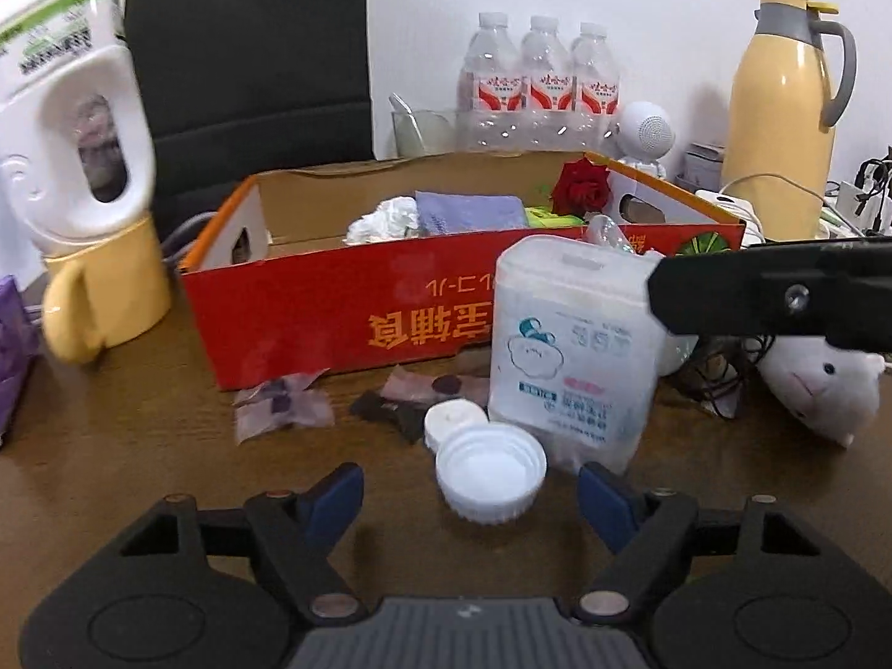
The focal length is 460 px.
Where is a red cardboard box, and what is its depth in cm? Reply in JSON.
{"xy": [276, 289], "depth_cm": 19.8}
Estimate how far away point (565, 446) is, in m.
0.17
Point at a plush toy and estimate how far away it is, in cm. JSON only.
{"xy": [829, 387], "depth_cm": 16.3}
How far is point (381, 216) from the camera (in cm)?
37.8
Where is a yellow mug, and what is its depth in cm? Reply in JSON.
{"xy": [107, 292], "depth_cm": 23.7}
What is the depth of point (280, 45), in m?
0.32
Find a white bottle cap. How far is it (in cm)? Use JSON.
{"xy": [492, 465], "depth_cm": 16.1}
